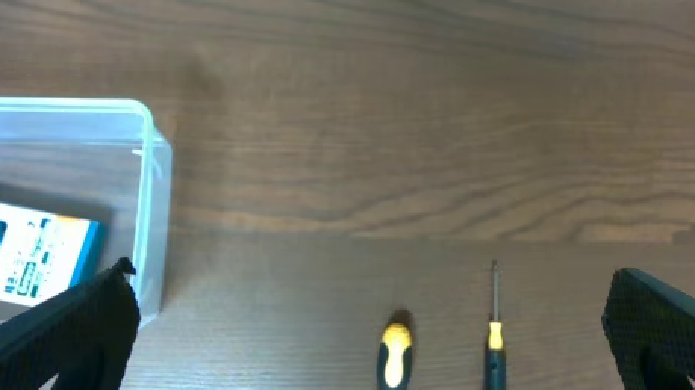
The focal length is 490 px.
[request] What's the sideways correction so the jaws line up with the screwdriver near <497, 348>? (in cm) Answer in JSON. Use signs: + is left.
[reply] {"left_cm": -11.5}
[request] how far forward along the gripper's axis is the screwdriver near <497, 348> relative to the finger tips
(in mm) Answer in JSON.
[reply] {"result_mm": 244}
